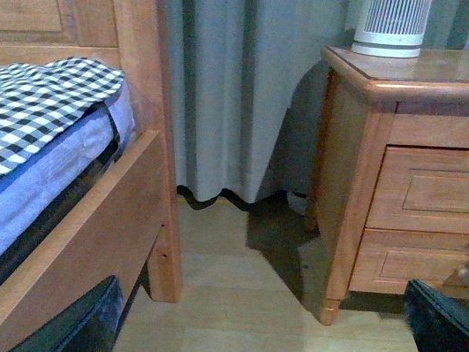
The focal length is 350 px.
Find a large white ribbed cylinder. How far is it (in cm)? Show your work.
Position in the image: (394, 26)
Edge pixels: (356, 29), (425, 29)
Size in pixels = 425 − 356 = 69 px
Actual size ≈ 12.0 cm
Depth = focal length × actual size / size in pixels = 350 × 12.0 / 69 = 60.9 cm
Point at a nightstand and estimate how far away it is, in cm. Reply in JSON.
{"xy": [363, 150], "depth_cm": 49.9}
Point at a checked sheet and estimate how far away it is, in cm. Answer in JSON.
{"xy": [17, 116], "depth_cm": 31.2}
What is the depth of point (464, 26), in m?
0.78
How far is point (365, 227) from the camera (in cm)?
57.0
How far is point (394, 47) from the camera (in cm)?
63.3
